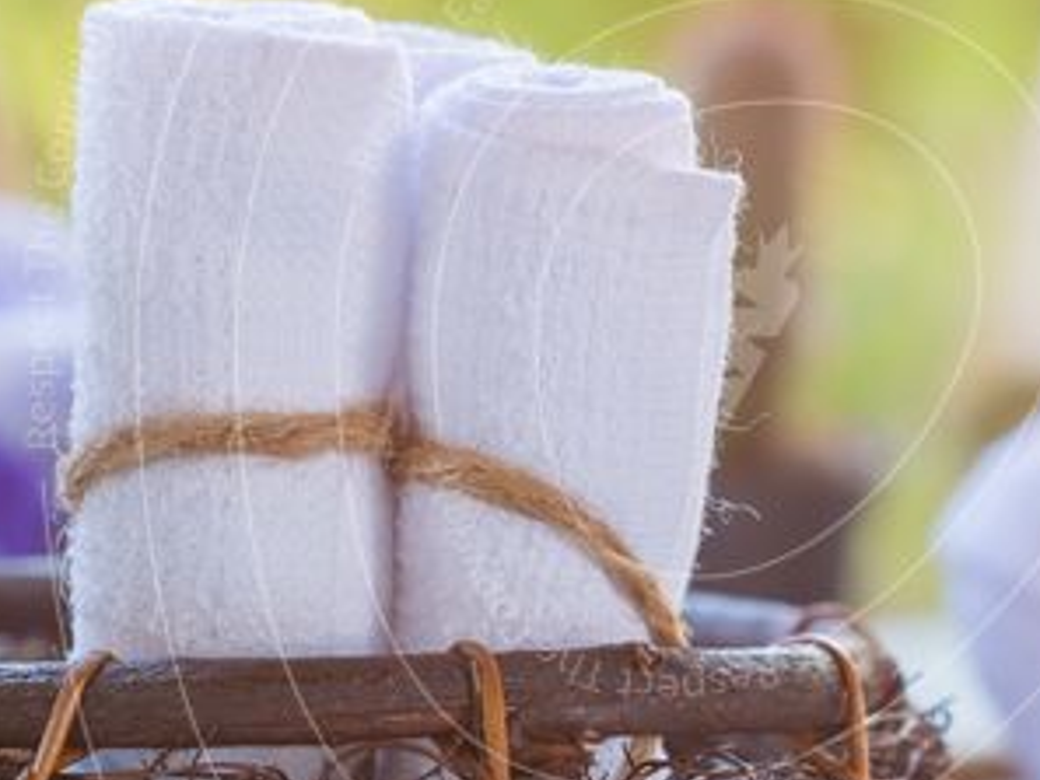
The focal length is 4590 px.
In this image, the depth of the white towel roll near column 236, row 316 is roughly 21.9 inches.
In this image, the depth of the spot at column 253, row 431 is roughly 21.9 inches.
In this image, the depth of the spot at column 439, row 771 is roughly 21.3 inches.
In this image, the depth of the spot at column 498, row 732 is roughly 20.9 inches.
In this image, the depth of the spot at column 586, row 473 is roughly 22.1 inches.
